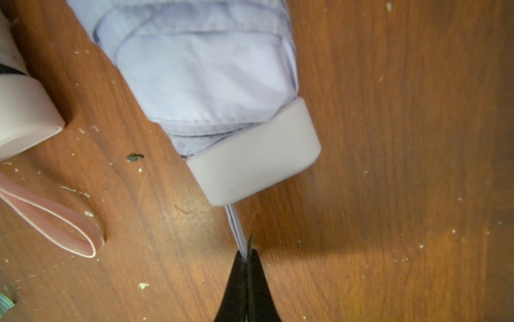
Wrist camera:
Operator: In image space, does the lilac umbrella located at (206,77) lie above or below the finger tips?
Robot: Above
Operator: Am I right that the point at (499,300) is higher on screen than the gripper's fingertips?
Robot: No
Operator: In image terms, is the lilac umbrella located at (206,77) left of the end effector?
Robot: Yes
